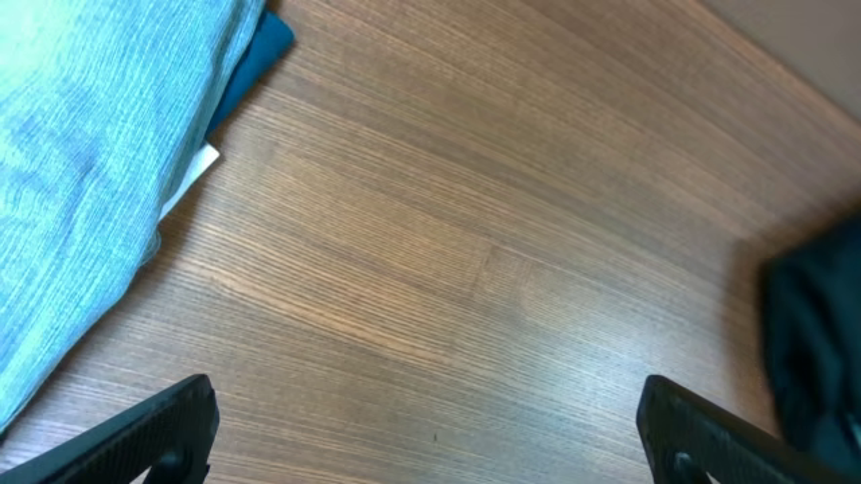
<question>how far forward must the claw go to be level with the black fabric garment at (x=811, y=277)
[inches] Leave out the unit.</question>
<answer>10.4</answer>
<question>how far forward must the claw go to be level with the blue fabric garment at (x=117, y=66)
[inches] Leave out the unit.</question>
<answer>6.8</answer>
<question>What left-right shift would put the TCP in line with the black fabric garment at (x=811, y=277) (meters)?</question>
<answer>0.340 right</answer>
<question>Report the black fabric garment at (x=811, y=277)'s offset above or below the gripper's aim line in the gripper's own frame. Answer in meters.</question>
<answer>0.125 down</answer>
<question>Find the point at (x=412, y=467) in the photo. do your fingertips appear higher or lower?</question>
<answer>higher</answer>
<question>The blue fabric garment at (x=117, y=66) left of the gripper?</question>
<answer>yes</answer>
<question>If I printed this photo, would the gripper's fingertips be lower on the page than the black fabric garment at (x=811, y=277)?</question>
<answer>yes</answer>
